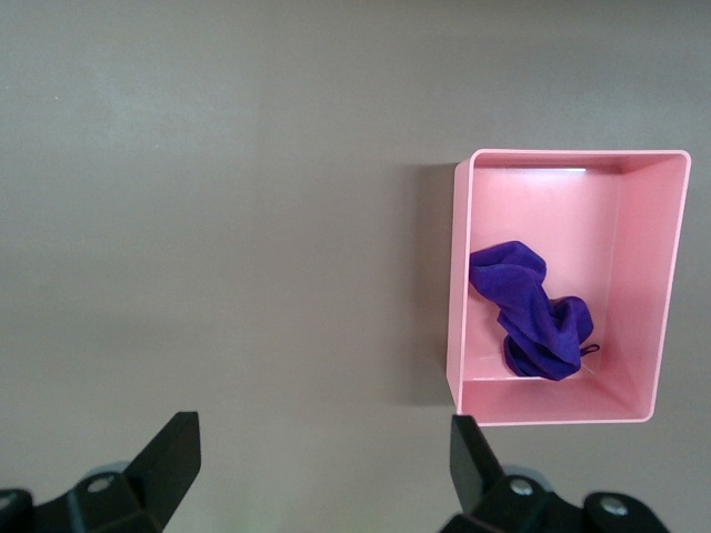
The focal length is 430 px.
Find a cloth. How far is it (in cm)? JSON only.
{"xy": [534, 310], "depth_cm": 52.7}
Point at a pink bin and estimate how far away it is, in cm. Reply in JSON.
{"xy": [457, 322], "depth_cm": 52.8}
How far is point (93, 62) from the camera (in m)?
0.51
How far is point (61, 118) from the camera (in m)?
0.52
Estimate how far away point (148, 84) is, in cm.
51.7
